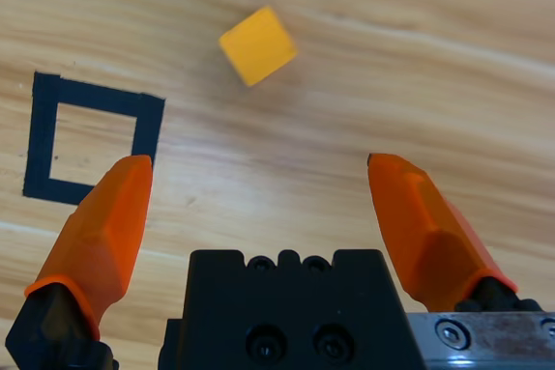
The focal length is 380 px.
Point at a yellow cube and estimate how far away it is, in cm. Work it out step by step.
Pixel: (257, 46)
Opposite edges: (232, 63), (284, 28)
Apparent size = sqrt((284 - 232)^2 + (63 - 28)^2) = 63 px
True size ≈ 4.1 cm
Depth = focal length * true size / apparent size = 380 * 4.1 / 63 = 24.7 cm
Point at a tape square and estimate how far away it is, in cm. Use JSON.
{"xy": [92, 151], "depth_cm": 30.3}
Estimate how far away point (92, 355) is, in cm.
7.5
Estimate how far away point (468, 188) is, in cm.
31.4
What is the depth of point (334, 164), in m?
0.308
